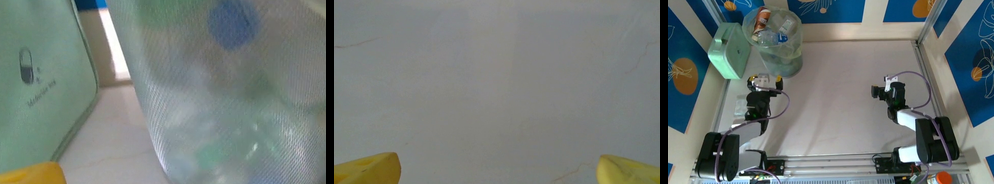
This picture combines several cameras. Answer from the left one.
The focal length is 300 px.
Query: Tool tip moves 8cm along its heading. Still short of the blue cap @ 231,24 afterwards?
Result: yes
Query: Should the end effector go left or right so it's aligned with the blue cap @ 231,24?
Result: right
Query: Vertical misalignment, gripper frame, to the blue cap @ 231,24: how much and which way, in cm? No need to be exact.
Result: 1cm up
